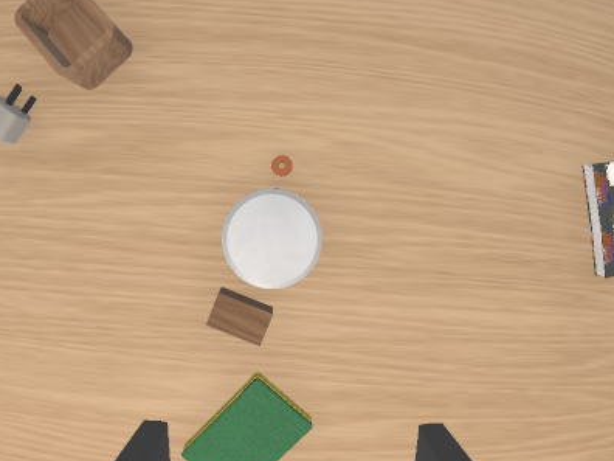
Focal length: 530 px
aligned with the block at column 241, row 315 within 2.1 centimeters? Nope.
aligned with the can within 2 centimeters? Nope.
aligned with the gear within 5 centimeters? Nope.
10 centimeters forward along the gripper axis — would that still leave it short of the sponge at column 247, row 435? Yep.
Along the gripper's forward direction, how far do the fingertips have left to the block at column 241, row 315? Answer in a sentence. Along where the gripper points, the separation between its tips and the block at column 241, row 315 is 32.2 centimeters.
